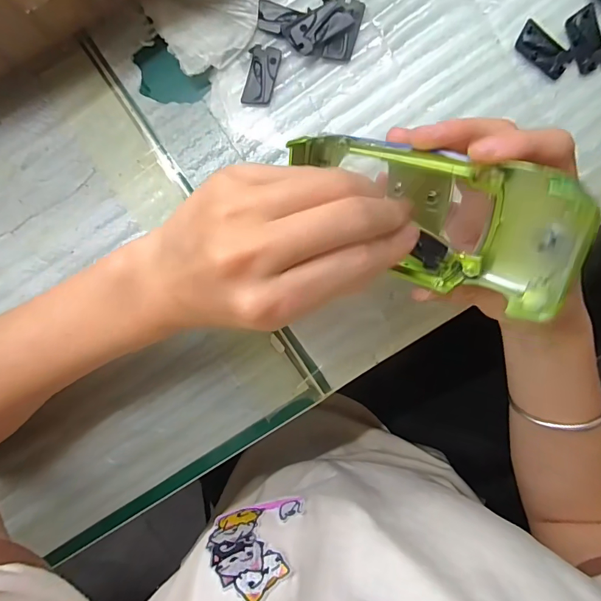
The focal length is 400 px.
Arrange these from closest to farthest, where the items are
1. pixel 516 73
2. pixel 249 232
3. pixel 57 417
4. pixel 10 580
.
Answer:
pixel 249 232, pixel 10 580, pixel 516 73, pixel 57 417

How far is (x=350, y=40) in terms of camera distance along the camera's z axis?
0.23 metres

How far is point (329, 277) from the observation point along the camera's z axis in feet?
0.46

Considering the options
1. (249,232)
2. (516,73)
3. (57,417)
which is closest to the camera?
(249,232)

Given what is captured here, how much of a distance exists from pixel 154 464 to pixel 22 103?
246mm

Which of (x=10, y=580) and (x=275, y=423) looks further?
(x=275, y=423)

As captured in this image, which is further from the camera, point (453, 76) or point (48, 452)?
point (48, 452)

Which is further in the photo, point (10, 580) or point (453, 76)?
point (453, 76)

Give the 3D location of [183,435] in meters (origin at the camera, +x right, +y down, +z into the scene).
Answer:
(-0.079, 0.091, 0.272)

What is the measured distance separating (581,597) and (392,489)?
0.11 meters

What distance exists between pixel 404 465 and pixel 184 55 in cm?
35.5

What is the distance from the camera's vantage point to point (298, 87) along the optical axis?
0.24 metres

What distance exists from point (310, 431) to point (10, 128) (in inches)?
13.23

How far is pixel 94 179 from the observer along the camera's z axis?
254mm

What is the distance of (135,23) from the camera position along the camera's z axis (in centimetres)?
23.9

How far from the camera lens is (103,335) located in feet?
0.62

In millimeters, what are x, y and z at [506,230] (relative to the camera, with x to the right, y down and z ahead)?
(85, -29, 166)

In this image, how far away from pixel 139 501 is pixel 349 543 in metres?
0.15

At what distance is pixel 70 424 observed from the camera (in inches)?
10.54

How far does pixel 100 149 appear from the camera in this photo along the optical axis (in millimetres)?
254

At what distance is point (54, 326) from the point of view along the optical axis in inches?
7.63

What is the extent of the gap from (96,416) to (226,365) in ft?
0.31

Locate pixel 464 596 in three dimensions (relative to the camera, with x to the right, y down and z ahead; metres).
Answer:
(0.079, 0.143, 0.194)
